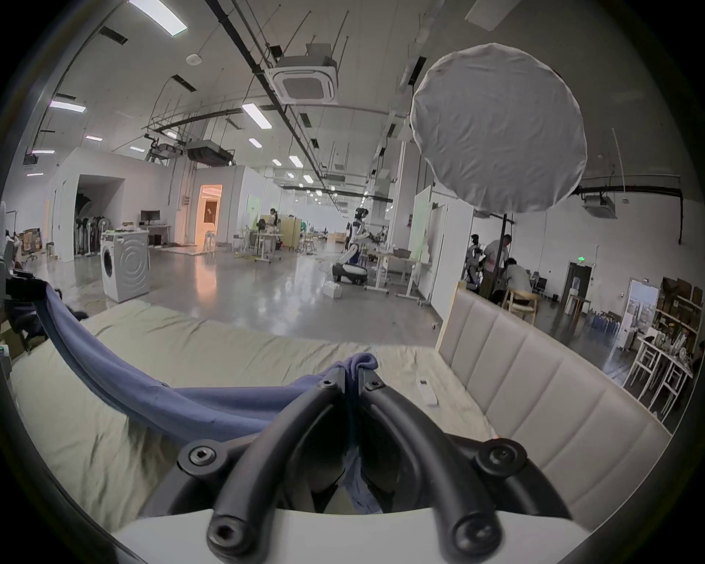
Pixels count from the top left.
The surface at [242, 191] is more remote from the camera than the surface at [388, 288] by 1.68 m.
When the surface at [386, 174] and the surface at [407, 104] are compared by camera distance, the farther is the surface at [386, 174].
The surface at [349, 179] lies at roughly 7.34 m from the camera.
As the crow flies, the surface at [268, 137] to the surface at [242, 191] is 2.17 m.
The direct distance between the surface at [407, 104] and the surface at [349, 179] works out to 4.16 m.
